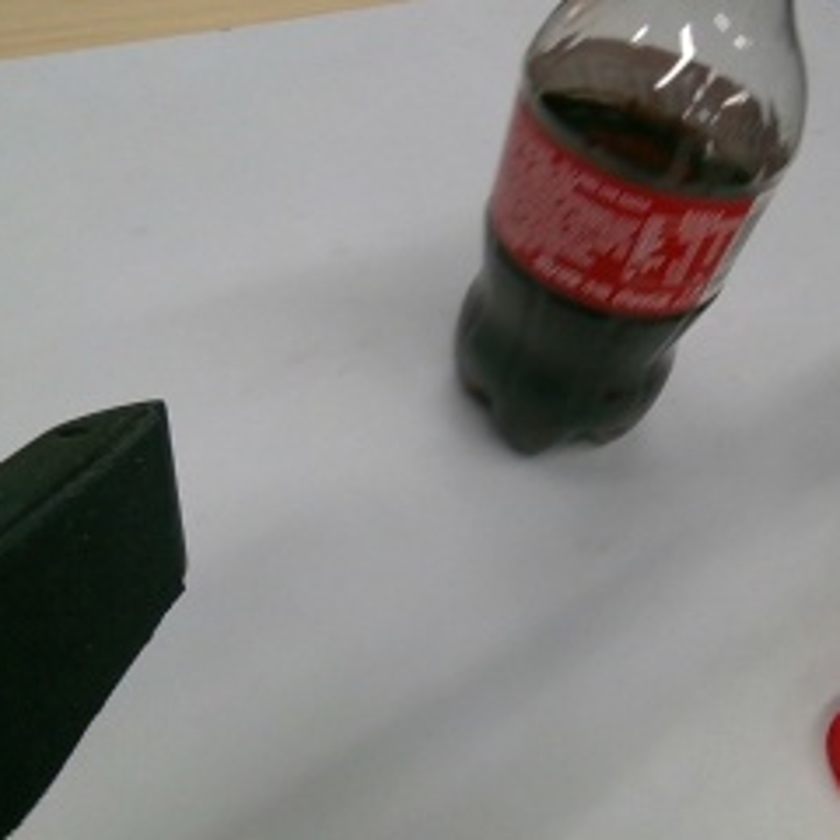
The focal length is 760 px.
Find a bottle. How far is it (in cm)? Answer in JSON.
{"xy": [659, 113], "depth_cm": 15.2}
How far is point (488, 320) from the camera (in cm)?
20.5
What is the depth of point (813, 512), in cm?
23.5
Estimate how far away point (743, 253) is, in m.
0.307
